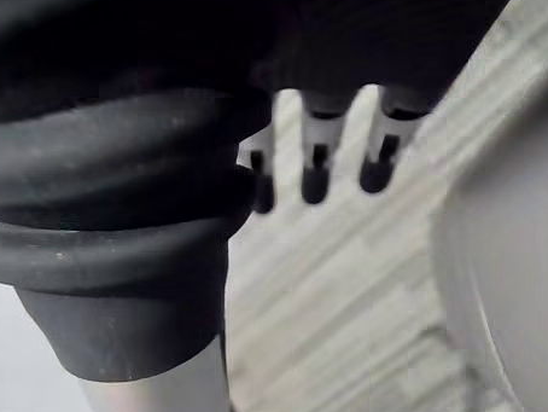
Let me know the depth of the spot at pixel (232, 219).
Approx. 70 mm
What distance is there between the spot at pixel (232, 219) and the spot at pixel (305, 272)?
Approx. 652 mm
Check whether the distance from the camera to the spot at pixel (278, 364) is below 340 mm. Write 1 for yes and 0 for no.
0
how far is the spot at pixel (277, 375) from the spot at pixel (309, 286) in real life
Approx. 187 mm
Looking at this photo, would you say the spot at pixel (340, 97) is nearer to the camera than the spot at pixel (421, 216)? Write 1 for yes and 0 for no.
1
Is the spot at pixel (305, 272) out past 1000 mm from the camera? Write 1 for yes and 0 for no.
0
Work out how far the spot at pixel (278, 364) is from the spot at pixel (340, 97).
Approx. 671 mm
